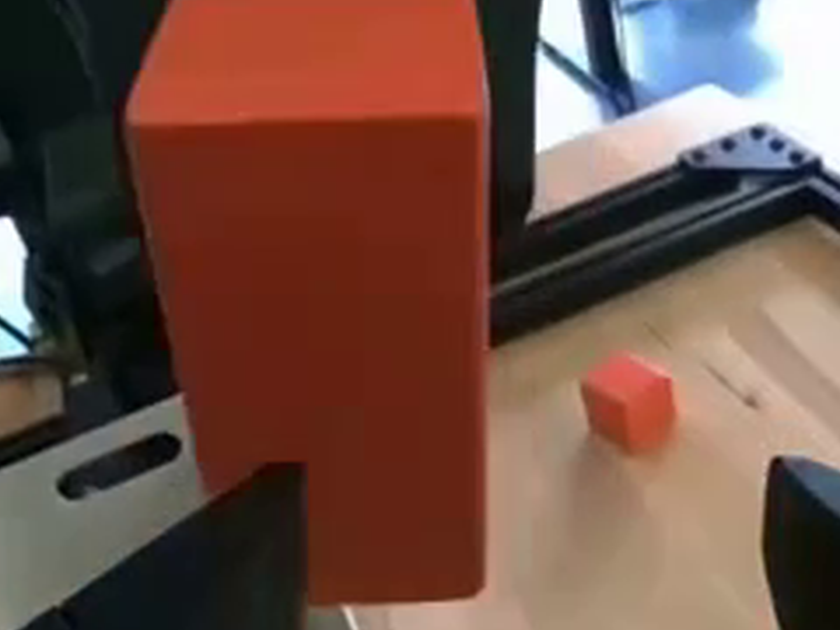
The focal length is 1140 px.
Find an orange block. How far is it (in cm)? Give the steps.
Position in the image: (306, 117)
Edge pixels: (162, 295), (488, 288)
Apparent size = sqrt((488 - 162)^2 + (295 - 288)^2) = 326 px
True size ≈ 2.9 cm
Distance from the camera = focal length * true size / apparent size = 1140 * 2.9 / 326 = 10.1 cm
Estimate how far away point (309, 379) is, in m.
0.108
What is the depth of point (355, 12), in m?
0.106
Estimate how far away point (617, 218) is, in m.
0.670
